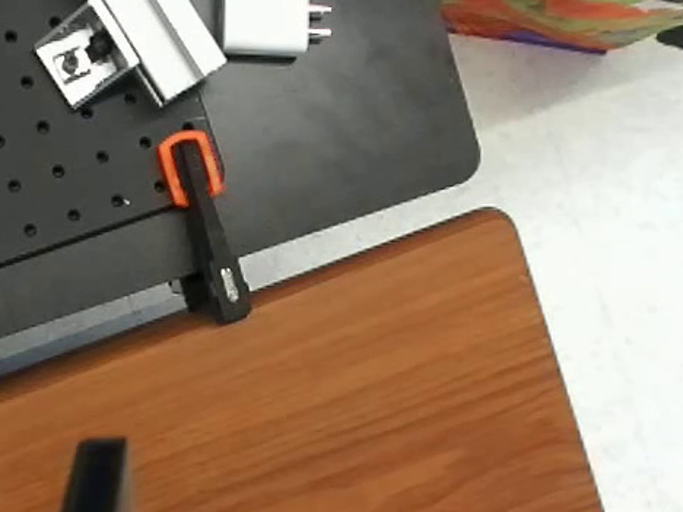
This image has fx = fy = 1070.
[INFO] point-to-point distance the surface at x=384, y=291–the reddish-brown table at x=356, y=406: 3 inches
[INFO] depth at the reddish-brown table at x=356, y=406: 24 inches
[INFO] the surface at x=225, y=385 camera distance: 23 inches
